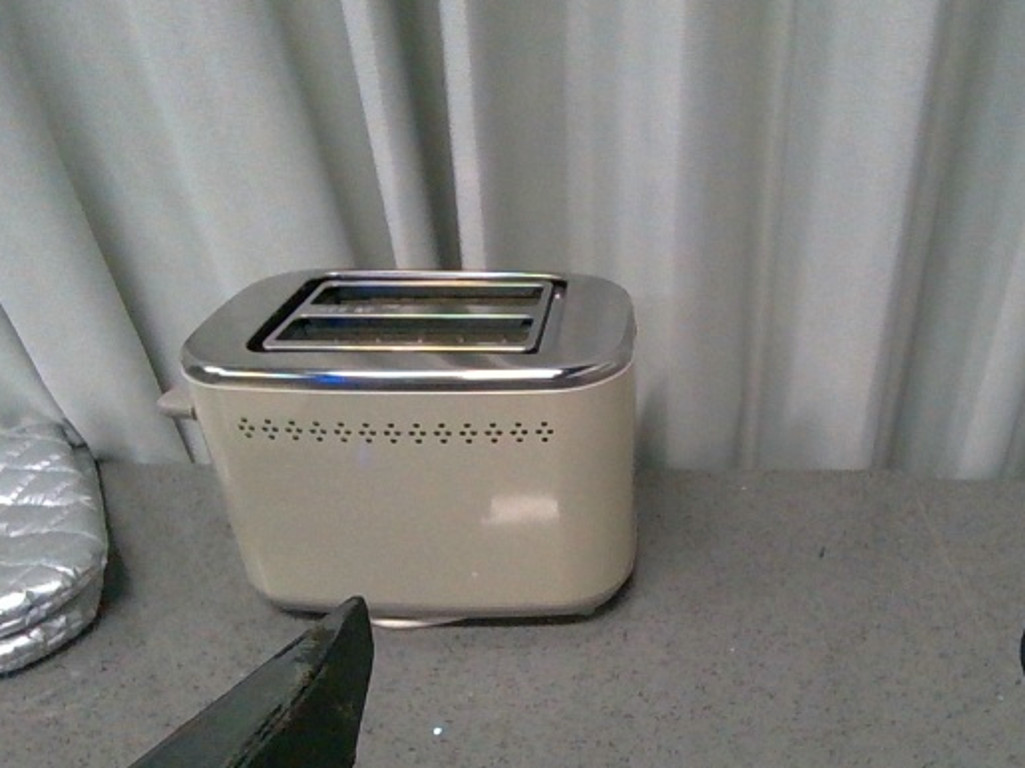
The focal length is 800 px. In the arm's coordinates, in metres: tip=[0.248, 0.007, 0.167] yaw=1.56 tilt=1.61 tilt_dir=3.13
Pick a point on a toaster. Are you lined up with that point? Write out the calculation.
Toaster: at (418, 432)
Where the gripper would land if it went straight down: below the picture
Error right in the picture ≈ -0.116 m
Error up in the picture ≈ 0.290 m
Picture right, in the arm's axes = (cos(yaw), sin(yaw)) = (cos(1.56), sin(1.56)) = (0.011, 1.000)
Picture up, in the arm's axes = (-sin(yaw), cos(yaw)) = (-1.000, 0.011)
Move = error right × picture right + error up × picture up = -0.116 × (0.011, 1.000) + 0.290 × (-1.000, 0.011) = (-0.291, -0.113) m
Goal = tip + move = (0.248, 0.007) + (-0.291, -0.113) = (-0.043, -0.106) m
Length of the move = √((-0.291)² + (-0.113)²) = 0.312 m
Lined up (within 0.02 m)? 0.312 ≥ 0.02, so no
